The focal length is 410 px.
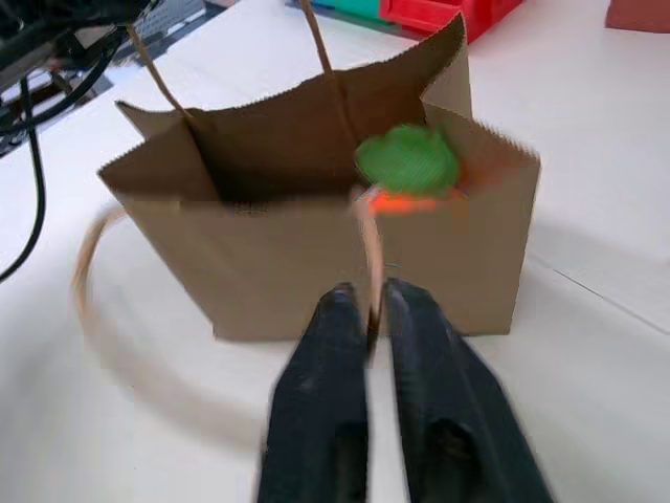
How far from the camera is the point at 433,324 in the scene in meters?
0.074

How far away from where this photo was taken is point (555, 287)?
0.273m

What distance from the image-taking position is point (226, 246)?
0.709ft

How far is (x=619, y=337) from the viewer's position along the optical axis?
0.796 feet

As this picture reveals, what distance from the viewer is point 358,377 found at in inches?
2.53

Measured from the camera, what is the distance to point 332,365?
0.216 feet

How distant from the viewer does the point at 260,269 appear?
0.746 ft

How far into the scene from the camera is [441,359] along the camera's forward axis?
6.6 cm

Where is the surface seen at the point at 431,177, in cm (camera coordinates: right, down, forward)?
(5.4, -3.9, 21.9)

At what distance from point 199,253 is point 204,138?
0.096 metres

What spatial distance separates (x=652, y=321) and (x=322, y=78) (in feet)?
0.806

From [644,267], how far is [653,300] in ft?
0.085

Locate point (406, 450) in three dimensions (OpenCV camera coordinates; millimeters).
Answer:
(12, 31, 64)

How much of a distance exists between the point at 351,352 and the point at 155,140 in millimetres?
220

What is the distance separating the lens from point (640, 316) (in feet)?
0.808

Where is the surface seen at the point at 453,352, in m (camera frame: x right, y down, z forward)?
(0.021, 0.017, 0.068)

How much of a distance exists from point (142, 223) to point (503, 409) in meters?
0.199
